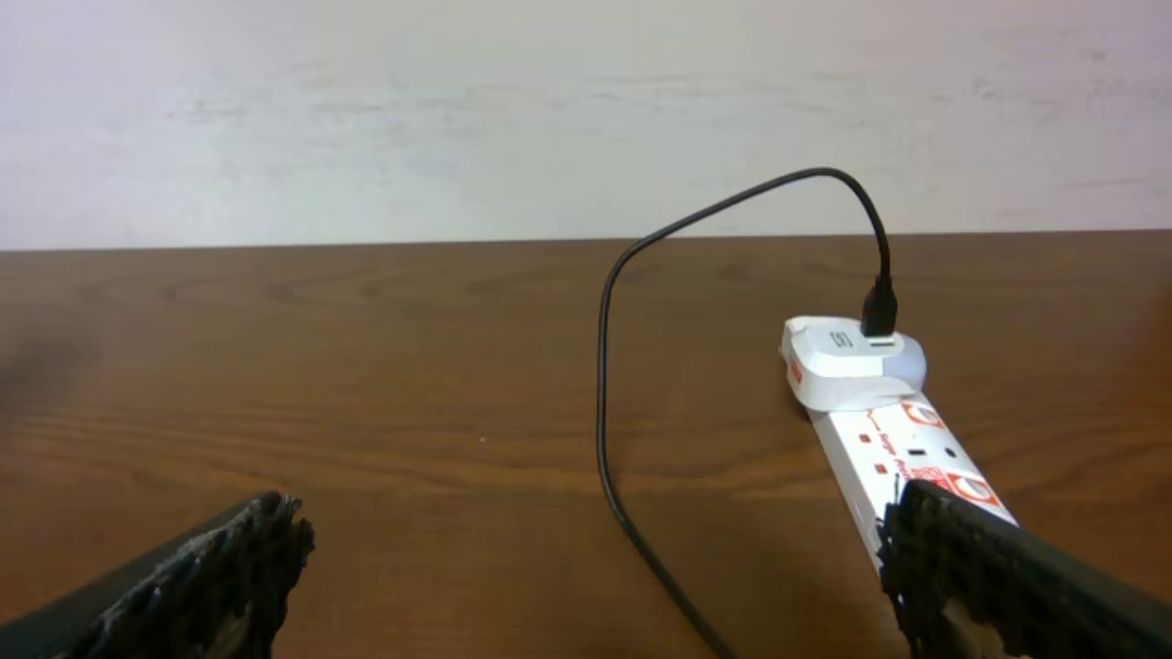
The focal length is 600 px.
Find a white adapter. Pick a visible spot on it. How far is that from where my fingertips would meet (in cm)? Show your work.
Where the fingertips would meet: at (579, 544), depth ≈ 9.5 cm
White adapter: at (856, 372), depth ≈ 31.9 cm
Forward = object depth - fingertip depth = 31.9 - 9.5 = 22.4 cm
Right of the fingertips ≈ 14.8 cm
Down from the fingertips ≈ -1.0 cm
Straight-line distance = √(forward² + right² + down²) = √(22.4² + 14.8² + (-1.0)²) = 26.9 cm
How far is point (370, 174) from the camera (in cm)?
58.3
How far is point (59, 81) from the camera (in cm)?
55.4
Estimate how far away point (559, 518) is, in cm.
30.4
